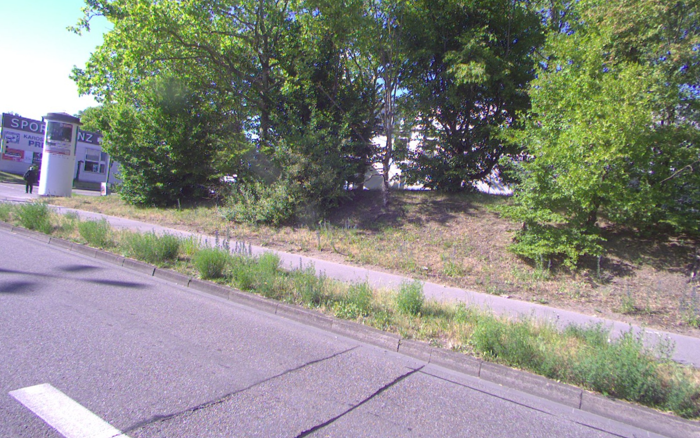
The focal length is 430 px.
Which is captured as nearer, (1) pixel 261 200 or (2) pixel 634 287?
(2) pixel 634 287

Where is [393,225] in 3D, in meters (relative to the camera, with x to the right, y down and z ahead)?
(1.33, 0.20, 13.03)

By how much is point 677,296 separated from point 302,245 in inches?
335

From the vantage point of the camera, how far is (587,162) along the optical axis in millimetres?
8518

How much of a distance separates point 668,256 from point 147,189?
16886mm

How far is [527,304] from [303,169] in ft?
27.5

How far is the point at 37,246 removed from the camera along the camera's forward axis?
9.53 metres

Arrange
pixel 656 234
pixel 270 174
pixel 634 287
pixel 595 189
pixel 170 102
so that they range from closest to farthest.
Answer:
pixel 634 287 < pixel 595 189 < pixel 656 234 < pixel 270 174 < pixel 170 102

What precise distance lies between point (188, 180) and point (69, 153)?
9.04 meters

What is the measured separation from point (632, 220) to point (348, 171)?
8510 mm

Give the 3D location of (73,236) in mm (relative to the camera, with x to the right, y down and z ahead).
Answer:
(-6602, 408, 10294)

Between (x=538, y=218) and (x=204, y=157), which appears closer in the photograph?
(x=538, y=218)

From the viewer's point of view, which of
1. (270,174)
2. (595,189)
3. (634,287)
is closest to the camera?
(634,287)

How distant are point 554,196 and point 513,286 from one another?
2.32m

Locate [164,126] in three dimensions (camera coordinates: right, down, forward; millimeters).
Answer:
(-7041, -3385, 16261)

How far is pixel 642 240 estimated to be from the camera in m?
10.4

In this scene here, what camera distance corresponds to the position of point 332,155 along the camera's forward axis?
1527cm

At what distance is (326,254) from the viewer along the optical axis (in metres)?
11.3

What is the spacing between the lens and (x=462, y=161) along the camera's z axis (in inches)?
611

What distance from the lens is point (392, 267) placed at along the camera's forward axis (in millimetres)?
10275

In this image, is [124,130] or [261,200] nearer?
[261,200]

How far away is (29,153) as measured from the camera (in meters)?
48.1

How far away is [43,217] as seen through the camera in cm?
1111
